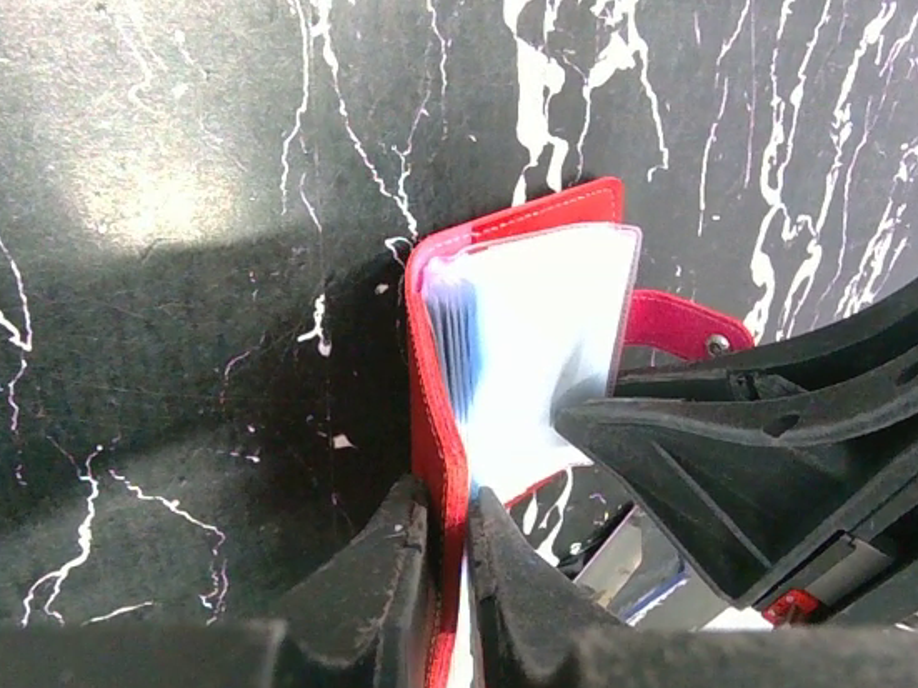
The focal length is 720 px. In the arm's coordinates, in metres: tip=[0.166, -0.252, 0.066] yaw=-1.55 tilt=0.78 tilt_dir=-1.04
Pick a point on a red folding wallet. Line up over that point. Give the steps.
Red folding wallet: at (670, 325)
Where the gripper would land: (316, 396)
Error right in the picture ≈ 0.127 m
Error up in the picture ≈ -0.011 m (as if seen from straight overhead; perspective puts the point's pixel above the landing spot)
Picture right, in the arm's axes = (cos(yaw), sin(yaw)) = (cos(-1.55), sin(-1.55)) = (0.021, -1.000)
Picture up, in the arm's axes = (-sin(yaw), cos(yaw)) = (1.000, 0.021)
Move = error right × picture right + error up × picture up = 0.127 × (0.021, -1.000) + (-0.011) × (1.000, 0.021) = (-0.008, -0.127) m
Goal = tip + move = (0.166, -0.252) + (-0.008, -0.127) = (0.158, -0.379) m
Length of the move = √((-0.008)² + (-0.127)²) = 0.127 m
Lined up before the move (within 0.02 m)? 0.127 ≥ 0.02, so no
